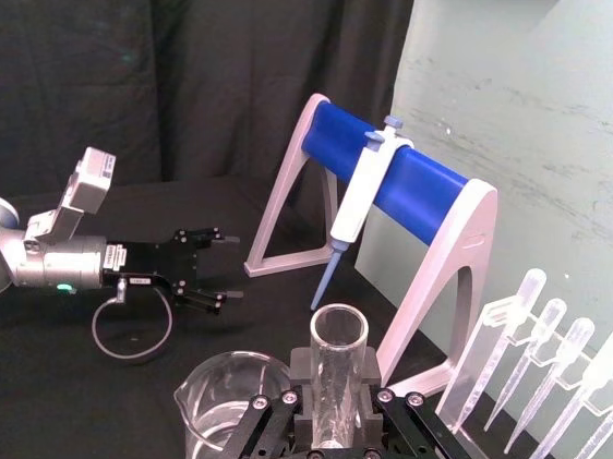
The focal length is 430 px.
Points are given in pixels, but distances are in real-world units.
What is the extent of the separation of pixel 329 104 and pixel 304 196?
0.480m

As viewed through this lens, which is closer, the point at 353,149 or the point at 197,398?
the point at 197,398

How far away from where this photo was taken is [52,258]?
1.369ft

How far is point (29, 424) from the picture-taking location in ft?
1.325

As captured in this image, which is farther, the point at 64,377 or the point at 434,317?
the point at 434,317

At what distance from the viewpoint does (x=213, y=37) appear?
2.547 ft

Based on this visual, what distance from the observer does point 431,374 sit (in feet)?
1.688

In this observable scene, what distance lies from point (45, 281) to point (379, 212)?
0.790 meters

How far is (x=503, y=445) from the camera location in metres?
0.461

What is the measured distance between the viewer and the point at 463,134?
0.828m

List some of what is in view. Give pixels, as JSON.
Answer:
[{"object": "beaker", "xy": [226, 402]}]

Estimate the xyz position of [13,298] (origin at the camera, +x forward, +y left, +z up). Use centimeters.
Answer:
(53.9, 37.4, -8.8)

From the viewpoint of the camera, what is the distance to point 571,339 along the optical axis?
317 mm

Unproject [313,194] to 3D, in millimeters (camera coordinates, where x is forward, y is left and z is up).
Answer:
(1028, -17, 83)

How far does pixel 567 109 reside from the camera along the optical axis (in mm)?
665

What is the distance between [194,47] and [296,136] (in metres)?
0.337

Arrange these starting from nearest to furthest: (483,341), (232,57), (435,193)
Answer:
(483,341) → (435,193) → (232,57)

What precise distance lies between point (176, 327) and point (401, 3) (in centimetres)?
71.5
